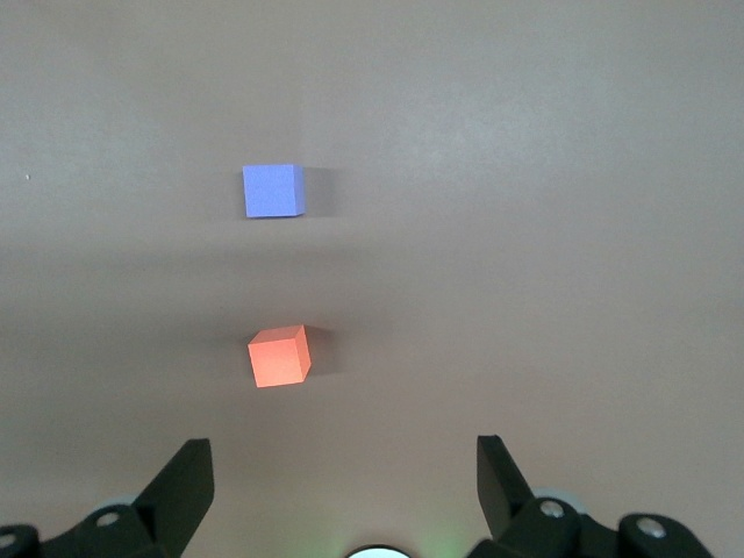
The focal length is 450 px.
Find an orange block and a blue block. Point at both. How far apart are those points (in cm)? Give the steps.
Orange block: pixel (280, 353), depth ≈ 57.2 cm
Blue block: pixel (274, 186), depth ≈ 52.4 cm
Difference in the image plane ≈ 20.3 cm
Depth difference = 57.2 − 52.4 = 4.8 cm
Distance = √(difference in the image plane² + depth difference²) = √(20.3² + 4.8²) = 20.9 cm
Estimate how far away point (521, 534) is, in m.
0.096
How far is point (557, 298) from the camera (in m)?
0.604
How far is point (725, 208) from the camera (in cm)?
57.1
